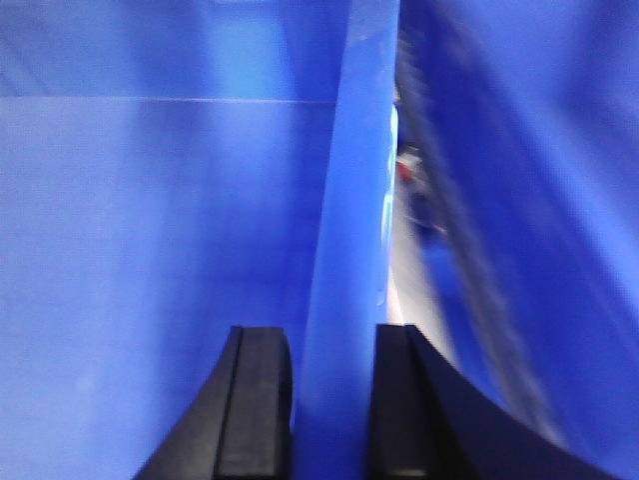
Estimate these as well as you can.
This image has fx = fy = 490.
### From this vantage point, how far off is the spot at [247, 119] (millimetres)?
The depth is 325 mm.

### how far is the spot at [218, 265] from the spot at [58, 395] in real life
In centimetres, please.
About 11.6 cm.

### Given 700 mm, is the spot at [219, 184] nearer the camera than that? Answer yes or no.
yes

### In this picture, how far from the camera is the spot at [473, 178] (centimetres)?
The camera is 45.7 cm from the spot at [473, 178].

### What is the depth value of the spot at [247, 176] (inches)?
That's 12.2 in.

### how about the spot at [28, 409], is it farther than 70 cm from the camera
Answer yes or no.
no

